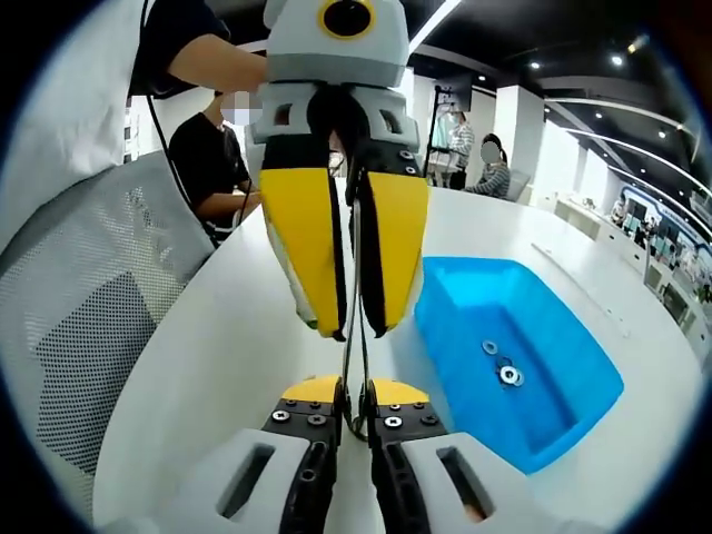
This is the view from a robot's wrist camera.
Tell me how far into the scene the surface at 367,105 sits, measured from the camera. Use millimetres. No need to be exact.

93 millimetres

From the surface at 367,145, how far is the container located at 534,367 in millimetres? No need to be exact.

202 millimetres

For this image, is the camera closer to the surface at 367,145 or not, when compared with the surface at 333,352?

Yes

